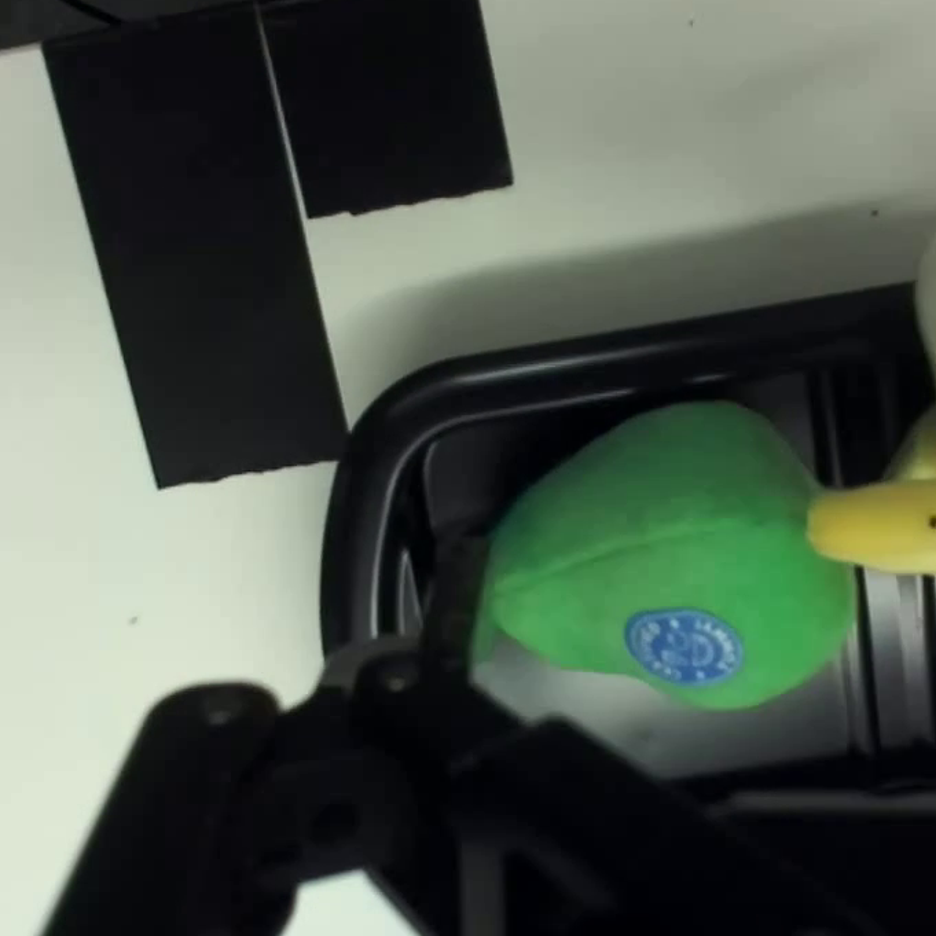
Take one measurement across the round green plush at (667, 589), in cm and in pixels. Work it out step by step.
Physical size ~ 6.3 cm
Edge pixels: (603, 435), (717, 709)
Size in pixels = sqrt((717 - 603)**2 + (709 - 435)**2) = 297 px
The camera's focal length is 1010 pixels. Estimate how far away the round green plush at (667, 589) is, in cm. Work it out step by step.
Depth = focal length * physical size / size in pixels = 1010 * 6.3 / 297 = 21.4 cm
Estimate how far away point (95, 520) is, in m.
0.26
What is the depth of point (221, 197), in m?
0.24
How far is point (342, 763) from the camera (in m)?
0.11
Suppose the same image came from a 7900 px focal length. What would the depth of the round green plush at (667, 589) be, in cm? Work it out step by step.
Depth = focal length * physical size / size in pixels = 7900 * 6.3 / 297 = 167.6 cm
